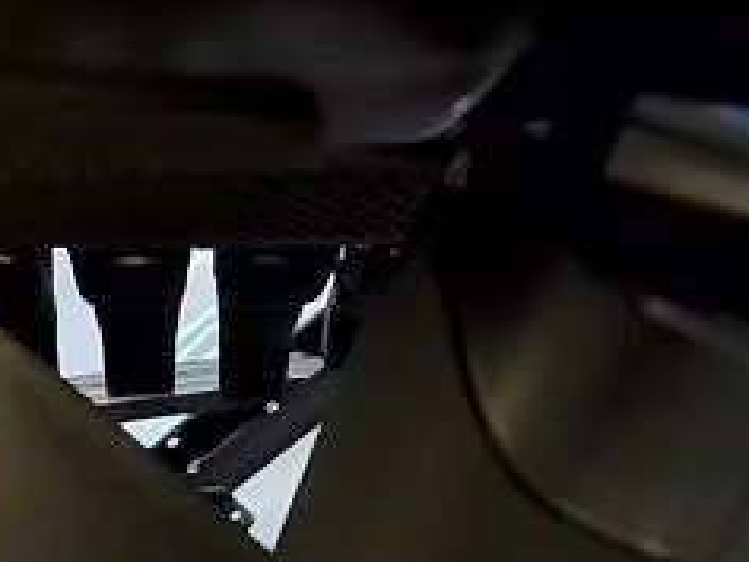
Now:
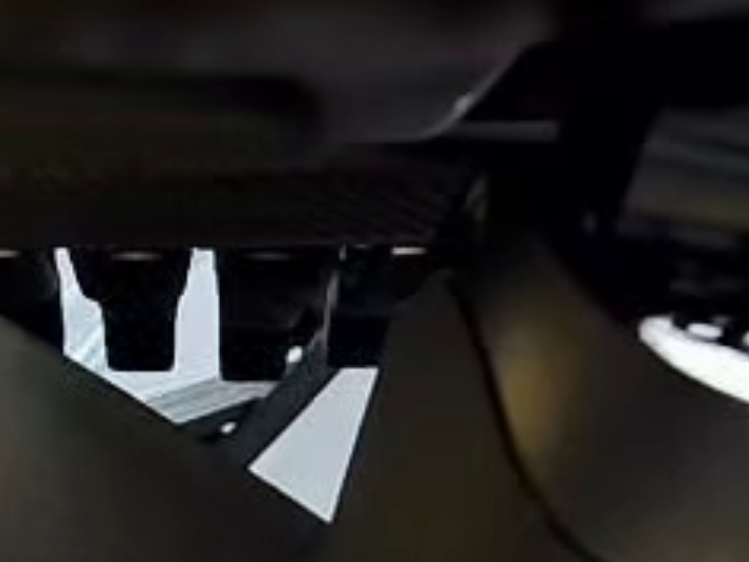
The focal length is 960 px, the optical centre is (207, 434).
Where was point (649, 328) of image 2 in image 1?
moved
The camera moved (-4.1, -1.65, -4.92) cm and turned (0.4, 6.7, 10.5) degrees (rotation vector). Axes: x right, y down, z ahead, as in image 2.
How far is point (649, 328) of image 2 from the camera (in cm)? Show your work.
Match in image 1: it moved, so can't triangulate
Estimated depth ~ 5.5 cm
